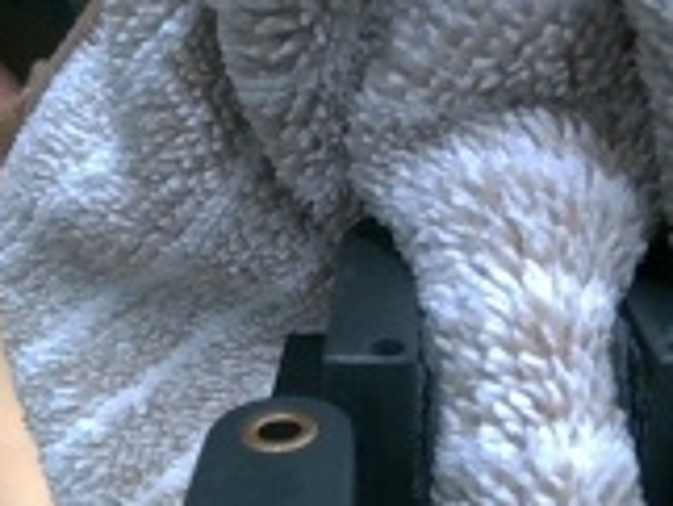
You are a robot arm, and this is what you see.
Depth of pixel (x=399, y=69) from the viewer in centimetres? 8.4 cm
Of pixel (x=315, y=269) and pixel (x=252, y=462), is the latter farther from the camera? no
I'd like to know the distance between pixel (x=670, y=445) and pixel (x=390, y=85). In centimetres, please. 4.0 cm
